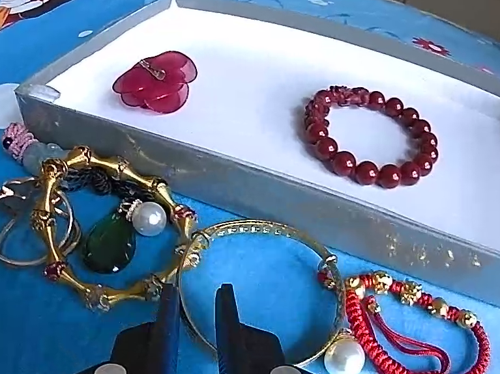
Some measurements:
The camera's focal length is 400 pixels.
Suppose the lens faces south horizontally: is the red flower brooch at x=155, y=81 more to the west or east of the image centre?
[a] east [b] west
a

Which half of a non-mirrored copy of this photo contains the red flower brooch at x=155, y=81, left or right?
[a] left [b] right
a

